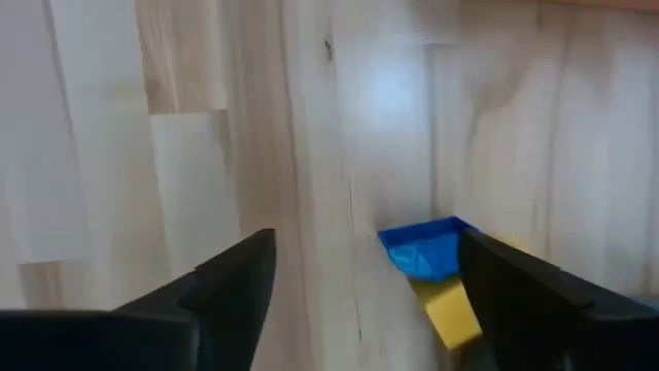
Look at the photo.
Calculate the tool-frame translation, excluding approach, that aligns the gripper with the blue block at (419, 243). right by 3.2 centimetres; down by 2.9 centimetres
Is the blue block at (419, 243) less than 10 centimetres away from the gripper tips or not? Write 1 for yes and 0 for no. 1
